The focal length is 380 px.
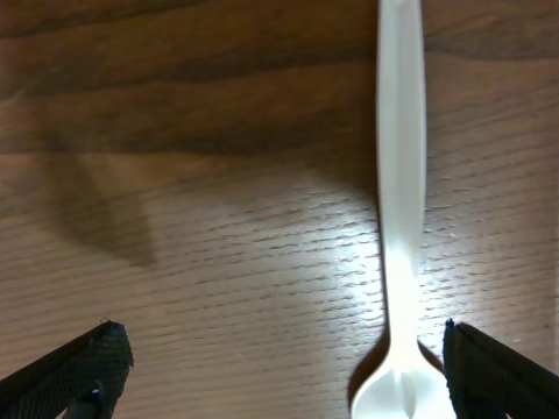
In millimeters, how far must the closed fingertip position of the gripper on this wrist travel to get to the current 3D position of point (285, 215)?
35

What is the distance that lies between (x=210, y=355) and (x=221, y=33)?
4.01 inches

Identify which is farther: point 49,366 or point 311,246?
point 311,246

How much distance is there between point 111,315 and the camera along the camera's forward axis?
125mm

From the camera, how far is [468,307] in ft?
0.40

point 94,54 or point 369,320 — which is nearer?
point 94,54

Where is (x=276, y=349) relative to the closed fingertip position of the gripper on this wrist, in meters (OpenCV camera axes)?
(-0.001, 0.014, 0.034)

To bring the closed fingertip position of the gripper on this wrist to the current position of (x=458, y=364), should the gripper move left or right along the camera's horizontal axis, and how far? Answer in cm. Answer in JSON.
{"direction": "right", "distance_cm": 4.2}

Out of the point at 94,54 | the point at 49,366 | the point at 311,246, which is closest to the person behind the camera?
the point at 49,366

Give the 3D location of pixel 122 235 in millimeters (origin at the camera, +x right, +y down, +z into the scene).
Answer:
(-47, 8, 113)

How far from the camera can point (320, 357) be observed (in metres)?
0.13

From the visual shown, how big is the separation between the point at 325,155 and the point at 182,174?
4.0cm

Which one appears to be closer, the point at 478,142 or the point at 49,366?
the point at 49,366

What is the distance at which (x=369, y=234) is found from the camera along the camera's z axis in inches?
4.36

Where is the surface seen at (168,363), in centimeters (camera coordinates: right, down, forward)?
(-3.9, 5.4, 13.3)

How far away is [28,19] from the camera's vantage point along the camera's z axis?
9.0cm

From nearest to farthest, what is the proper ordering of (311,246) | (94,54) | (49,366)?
(49,366) → (94,54) → (311,246)

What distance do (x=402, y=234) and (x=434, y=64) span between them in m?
0.05

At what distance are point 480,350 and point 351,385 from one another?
2.71 inches

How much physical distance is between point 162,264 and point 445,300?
9.0cm

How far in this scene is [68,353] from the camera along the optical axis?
74 mm

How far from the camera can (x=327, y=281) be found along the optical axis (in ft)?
0.39

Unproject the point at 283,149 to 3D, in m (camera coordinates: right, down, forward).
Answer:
(0.001, -0.016, 0.101)

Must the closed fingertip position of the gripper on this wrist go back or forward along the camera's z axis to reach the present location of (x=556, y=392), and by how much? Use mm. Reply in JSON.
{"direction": "back", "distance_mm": 35}

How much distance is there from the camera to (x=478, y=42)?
90 mm

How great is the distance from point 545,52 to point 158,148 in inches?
3.95

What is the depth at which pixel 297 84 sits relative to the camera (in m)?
0.10
